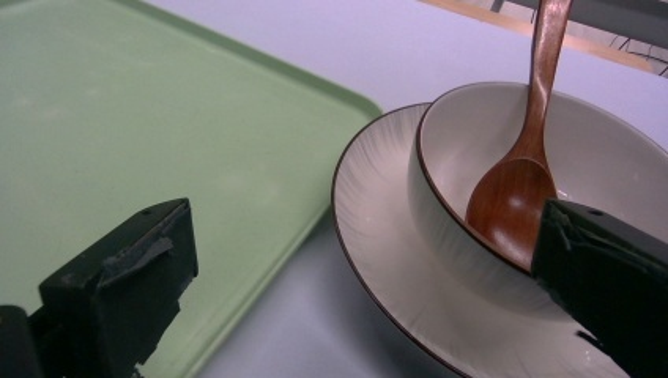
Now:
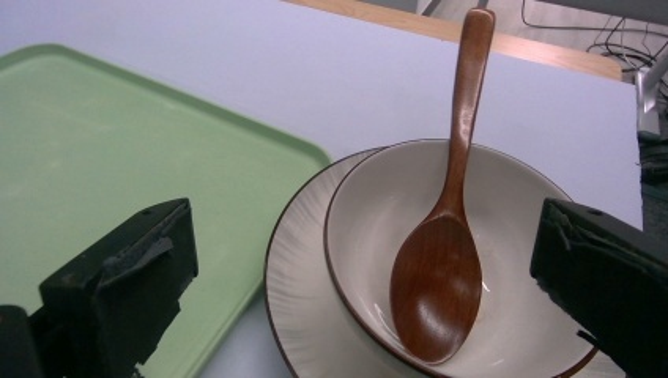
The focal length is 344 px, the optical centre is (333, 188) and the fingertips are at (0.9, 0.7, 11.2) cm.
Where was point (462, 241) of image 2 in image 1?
[540, 184]
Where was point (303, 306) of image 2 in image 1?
[366, 242]
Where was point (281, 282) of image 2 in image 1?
[346, 216]
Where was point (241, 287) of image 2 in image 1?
[297, 222]
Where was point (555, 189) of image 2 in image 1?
[650, 145]
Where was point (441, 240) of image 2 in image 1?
[518, 181]
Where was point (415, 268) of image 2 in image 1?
[489, 208]
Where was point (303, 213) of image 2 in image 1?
[362, 154]
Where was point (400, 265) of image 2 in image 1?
[475, 203]
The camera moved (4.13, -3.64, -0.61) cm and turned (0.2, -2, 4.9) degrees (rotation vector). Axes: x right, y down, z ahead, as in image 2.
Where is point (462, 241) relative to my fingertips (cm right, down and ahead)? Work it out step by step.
Match in image 1: (540, 184)
Lens distortion: small
Corrected for the turn = (540, 184) rotated by (-0.2, 2, -4.9) degrees = (556, 167)
Disparity in x = 556 - 462 = 94 px
Pixels from centre = 556 - 333 = 223 px
Depth = (focal length * move right - pixels from centre * move ahead) / disparity = (344 * 4.13 - 223 * (-0.61)) / 94 = (1420.72 - (-136.03)) / 94 = 1556.75 / 94 = 16.6 cm
Right of the camera = (x - centre x) * depth / focal length = (462 - 333) * 16.6 / 344 = 6.2 cm
Down from the camera = (y - centre y) * depth / focal length = (241 - 188) * 16.6 / 344 = 2.6 cm
Offset = (right, down, depth) - fingertips = (6.2, 2.6, 16.6) - (0.9, 0.7, 11.2) = (5.3, 1.9, 5.4) cm
Would the fingertips close on that exact spot? no
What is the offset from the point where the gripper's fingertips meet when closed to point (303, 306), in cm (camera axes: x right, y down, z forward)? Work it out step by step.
Match in image 1: (366, 242)
Lens distortion: small
Corrected for the turn = (366, 242) rotated by (-0.2, 2, -4.9) degrees = (383, 240)
Disparity in x = 383 - 303 = 80 px
Pixels from centre = 383 - 333 = 50 px
Depth = (focal length * move right - pixels from centre * move ahead) / disparity = (344 * 4.13 - 50 * (-0.61)) / 80 = (1420.72 - (-30.5)) / 80 = 1451.22 / 80 = 18.1 cm
Right of the camera = (x - centre x) * depth / focal length = (303 - 333) * 18.1 / 344 = -1.6 cm
Down from the camera = (y - centre y) * depth / focal length = (306 - 188) * 18.1 / 344 = 6.2 cm
Offset = (right, down, depth) - fingertips = (-1.6, 6.2, 18.1) - (0.9, 0.7, 11.2) = (-2.5, 5.5, 6.9) cm
Would the fingertips close on that exact spot? no
